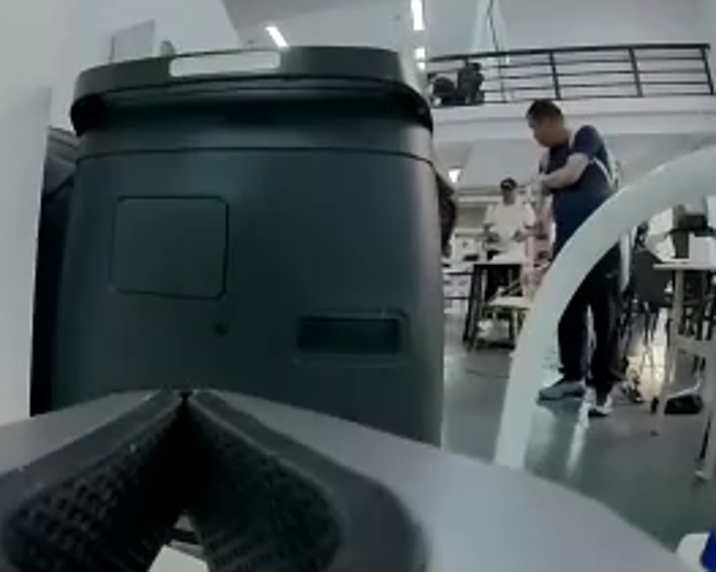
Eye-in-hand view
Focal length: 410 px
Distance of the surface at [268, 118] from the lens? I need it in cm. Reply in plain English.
Close to 47.1 cm.
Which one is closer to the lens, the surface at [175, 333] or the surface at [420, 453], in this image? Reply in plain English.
The surface at [420, 453], I think.
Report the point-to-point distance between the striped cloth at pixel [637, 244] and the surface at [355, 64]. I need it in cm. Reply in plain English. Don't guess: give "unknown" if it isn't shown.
unknown
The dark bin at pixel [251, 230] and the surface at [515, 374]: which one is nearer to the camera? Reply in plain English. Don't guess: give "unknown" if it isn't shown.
That would be the surface at [515, 374].
